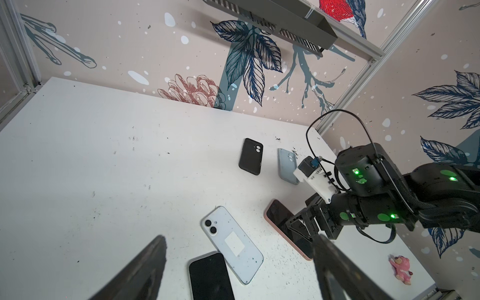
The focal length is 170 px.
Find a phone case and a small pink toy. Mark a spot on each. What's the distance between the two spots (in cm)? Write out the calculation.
Phone case: at (244, 257), depth: about 35.8 cm
Small pink toy: at (400, 263), depth: about 48.8 cm
Offset in the image plane: about 46.8 cm
Depth offset = 48.8 - 35.8 = 13.0 cm
Total distance = sqrt(offset in the image plane^2 + depth offset^2) = sqrt(46.8^2 + 13.0^2) = 48.6 cm
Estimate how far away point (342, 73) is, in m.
0.788
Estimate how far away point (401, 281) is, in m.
0.476
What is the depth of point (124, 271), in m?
0.068
